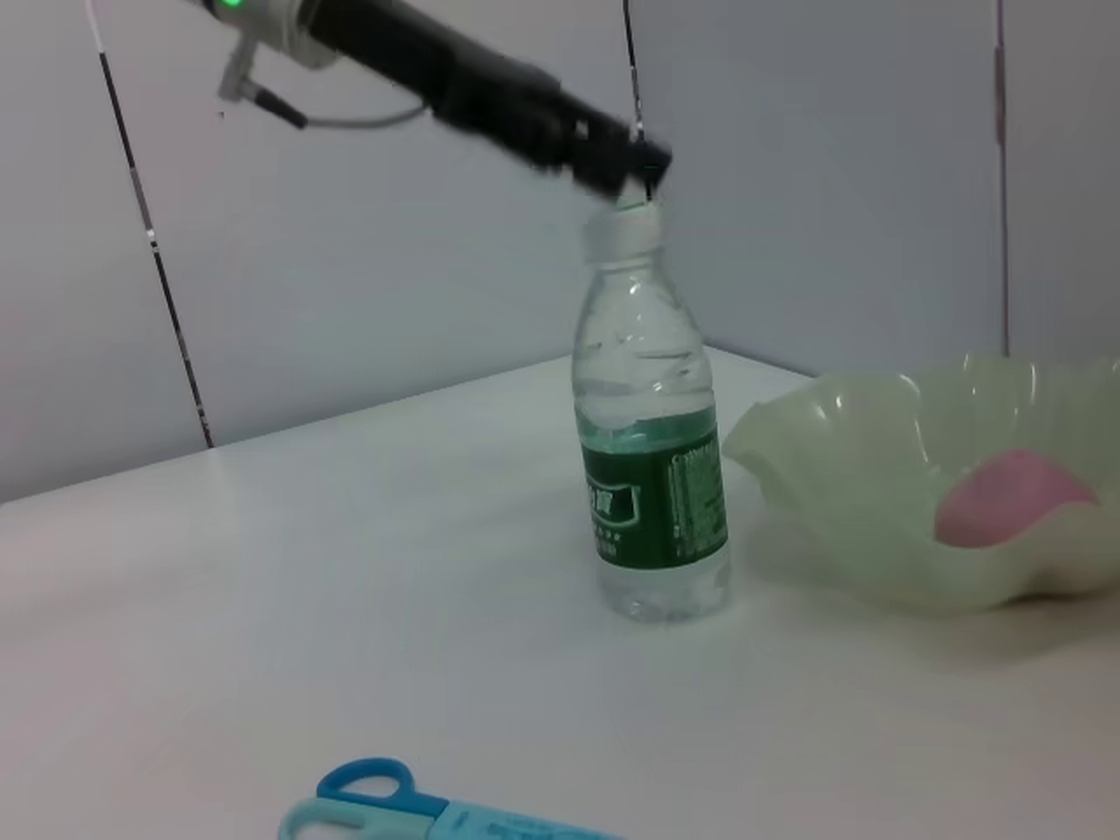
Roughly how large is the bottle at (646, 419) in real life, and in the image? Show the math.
Physical span ≈ 17.7 cm
Edges: (620, 209), (671, 619)
Span in the image = √((671 - 620)² + (619 - 209)²) = 413 px
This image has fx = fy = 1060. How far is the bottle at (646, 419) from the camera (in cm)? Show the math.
Depth = focal length × physical span / span in the image = 1060 × 17.7 / 413 = 45.4 cm
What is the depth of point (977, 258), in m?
0.601
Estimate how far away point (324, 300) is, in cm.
84.3
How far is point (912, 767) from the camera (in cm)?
35.4
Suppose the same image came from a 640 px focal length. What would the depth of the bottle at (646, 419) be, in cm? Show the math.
Depth = focal length × physical span / span in the image = 640 × 17.7 / 413 = 27.4 cm
